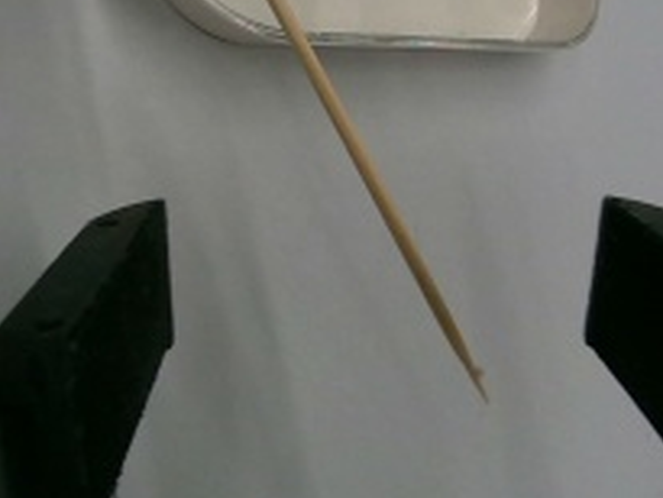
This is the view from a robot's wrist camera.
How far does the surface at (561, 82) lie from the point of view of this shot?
227mm

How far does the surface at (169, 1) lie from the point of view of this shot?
147mm

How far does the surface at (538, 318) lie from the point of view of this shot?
200mm

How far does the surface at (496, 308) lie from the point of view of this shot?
191mm

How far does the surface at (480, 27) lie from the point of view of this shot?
204mm

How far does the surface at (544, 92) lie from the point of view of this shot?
221mm

